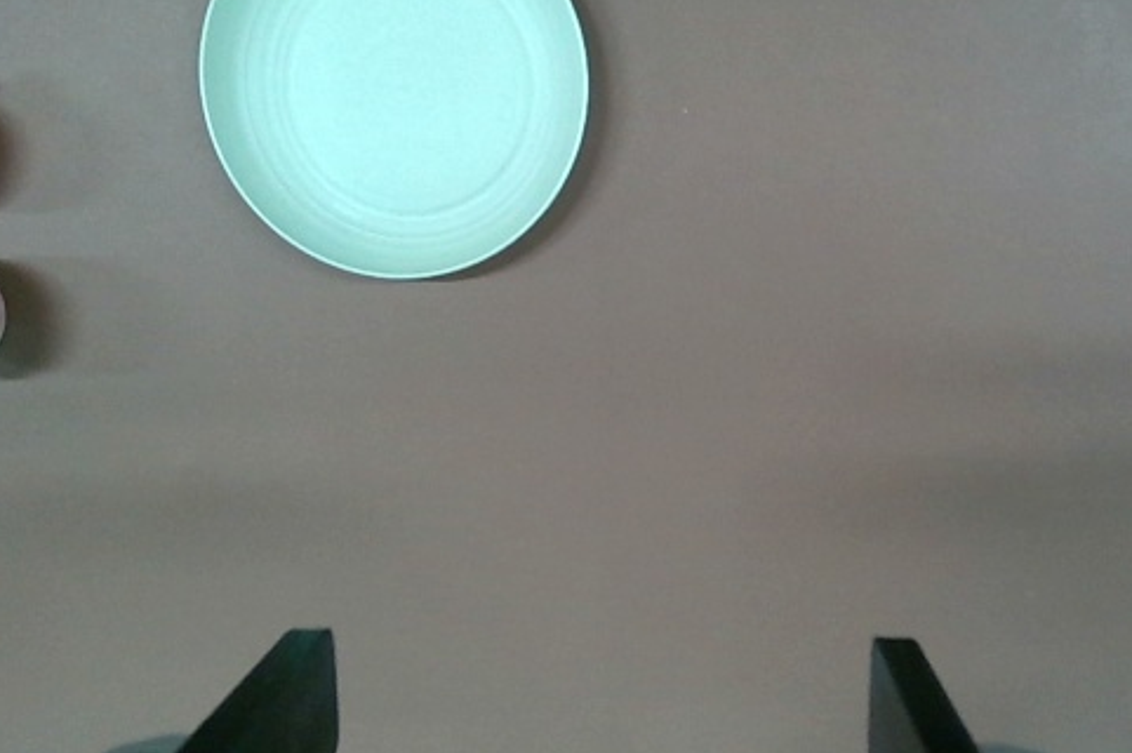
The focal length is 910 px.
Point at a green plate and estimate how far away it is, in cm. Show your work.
Location: (396, 60)
Edge pixels: (201, 76), (587, 76)
Size in pixels = 587 - 201 = 386 px
Real size ≈ 22.7 cm
Depth = focal length × real size / size in pixels = 910 × 22.7 / 386 = 53.5 cm
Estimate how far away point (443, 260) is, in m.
0.547
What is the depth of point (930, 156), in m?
0.543
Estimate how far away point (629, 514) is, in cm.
58.3
